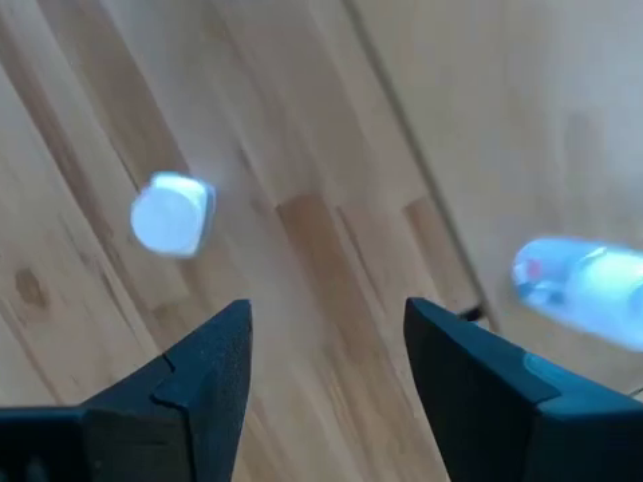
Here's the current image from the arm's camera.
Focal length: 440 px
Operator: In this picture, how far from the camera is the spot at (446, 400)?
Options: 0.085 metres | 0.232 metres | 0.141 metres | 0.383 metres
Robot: 0.085 metres
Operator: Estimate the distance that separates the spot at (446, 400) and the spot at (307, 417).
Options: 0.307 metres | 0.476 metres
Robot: 0.307 metres
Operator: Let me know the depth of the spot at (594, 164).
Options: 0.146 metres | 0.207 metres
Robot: 0.207 metres
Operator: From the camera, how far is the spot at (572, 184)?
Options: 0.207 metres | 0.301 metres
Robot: 0.207 metres
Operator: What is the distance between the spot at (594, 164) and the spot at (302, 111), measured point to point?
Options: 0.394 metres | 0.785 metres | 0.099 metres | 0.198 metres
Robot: 0.198 metres
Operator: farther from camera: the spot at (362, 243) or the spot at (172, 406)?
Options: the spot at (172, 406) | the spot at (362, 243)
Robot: the spot at (362, 243)
